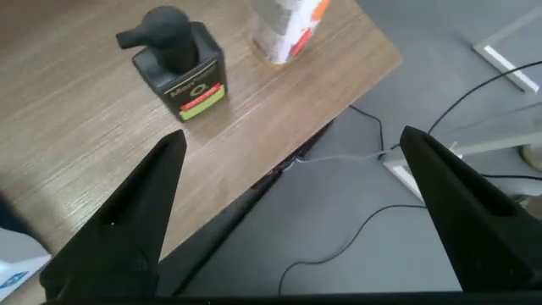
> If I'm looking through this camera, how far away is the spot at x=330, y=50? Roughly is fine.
34 cm
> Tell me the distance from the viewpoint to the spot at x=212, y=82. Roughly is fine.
25 cm
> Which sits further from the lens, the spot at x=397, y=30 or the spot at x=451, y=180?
The spot at x=397, y=30
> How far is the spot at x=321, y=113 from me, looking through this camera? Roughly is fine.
33 cm
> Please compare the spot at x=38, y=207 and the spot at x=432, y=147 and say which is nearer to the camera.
The spot at x=432, y=147
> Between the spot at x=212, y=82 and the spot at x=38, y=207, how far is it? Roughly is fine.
21 cm
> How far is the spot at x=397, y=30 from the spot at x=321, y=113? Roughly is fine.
120 cm
